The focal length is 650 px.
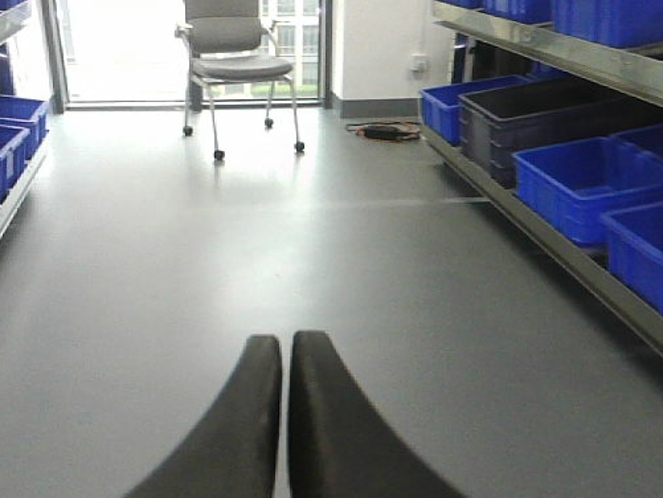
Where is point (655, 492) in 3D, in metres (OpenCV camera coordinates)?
(0.638, 0.478, 1.376)

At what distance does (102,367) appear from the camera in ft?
5.224

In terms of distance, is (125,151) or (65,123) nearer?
(125,151)

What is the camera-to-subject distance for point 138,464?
1.307 m

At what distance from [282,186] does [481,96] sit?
915mm

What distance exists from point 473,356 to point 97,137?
102.69 inches

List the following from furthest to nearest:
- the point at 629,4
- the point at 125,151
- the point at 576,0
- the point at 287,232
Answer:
1. the point at 125,151
2. the point at 287,232
3. the point at 576,0
4. the point at 629,4

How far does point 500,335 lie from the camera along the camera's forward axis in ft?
6.098

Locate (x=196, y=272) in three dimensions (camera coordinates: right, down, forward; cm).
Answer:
(-44.5, 7.7, 214.0)

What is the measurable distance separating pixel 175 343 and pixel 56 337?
0.317 metres

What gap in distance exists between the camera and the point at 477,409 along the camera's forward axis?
1.582 m

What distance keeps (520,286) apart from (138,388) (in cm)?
120.6

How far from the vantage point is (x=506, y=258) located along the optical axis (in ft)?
7.452

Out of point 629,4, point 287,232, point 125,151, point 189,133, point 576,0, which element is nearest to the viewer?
point 629,4

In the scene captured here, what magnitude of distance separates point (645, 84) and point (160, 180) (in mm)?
1999

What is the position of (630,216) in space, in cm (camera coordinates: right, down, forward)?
(74.9, -8.4, 170.8)

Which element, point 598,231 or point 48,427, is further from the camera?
point 598,231

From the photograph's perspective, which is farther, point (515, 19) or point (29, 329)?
point (515, 19)

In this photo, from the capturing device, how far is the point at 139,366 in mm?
1600

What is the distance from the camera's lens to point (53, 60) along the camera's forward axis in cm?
383.5

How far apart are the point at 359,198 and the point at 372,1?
1525mm

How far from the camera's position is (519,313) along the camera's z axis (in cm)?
196.2

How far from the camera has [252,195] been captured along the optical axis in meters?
2.761
